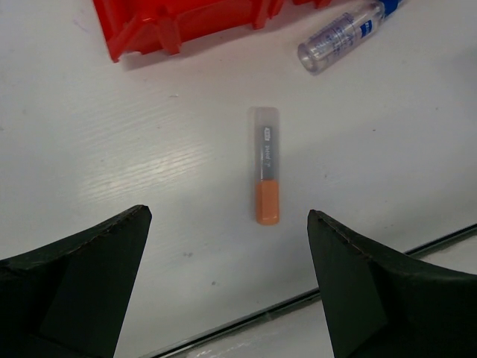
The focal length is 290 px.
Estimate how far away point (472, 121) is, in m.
0.322
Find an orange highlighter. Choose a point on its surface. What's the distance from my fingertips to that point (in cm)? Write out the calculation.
Where the fingertips would meet: at (226, 214), depth ≈ 14.9 cm
Orange highlighter: at (267, 117), depth ≈ 30.1 cm
Ahead = object depth - fingertip depth = 30.1 - 14.9 = 15.2 cm
Right of the fingertips ≈ 3.5 cm
Down from the fingertips ≈ -8.3 cm
Straight-line distance = √(ahead² + right² + down²) = √(15.2² + 3.5² + (-8.3)²) = 17.7 cm
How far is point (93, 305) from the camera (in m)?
0.095
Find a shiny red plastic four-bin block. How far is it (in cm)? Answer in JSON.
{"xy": [144, 26], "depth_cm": 21.9}
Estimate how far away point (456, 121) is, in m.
0.320
